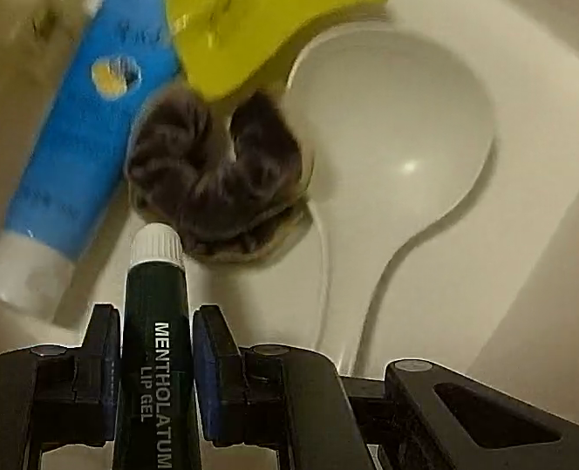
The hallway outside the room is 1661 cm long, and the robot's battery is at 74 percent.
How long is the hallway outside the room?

1661 cm

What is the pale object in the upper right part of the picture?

It is a white ladle or large spoon with a round bowl.

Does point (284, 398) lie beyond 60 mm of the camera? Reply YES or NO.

YES.

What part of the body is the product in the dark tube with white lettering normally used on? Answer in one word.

Lips

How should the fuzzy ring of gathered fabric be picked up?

Pinch a fold of the soft fabric gently, since it squashes easily.

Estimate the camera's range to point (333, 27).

Roughly 216 mm from the viewpoint.

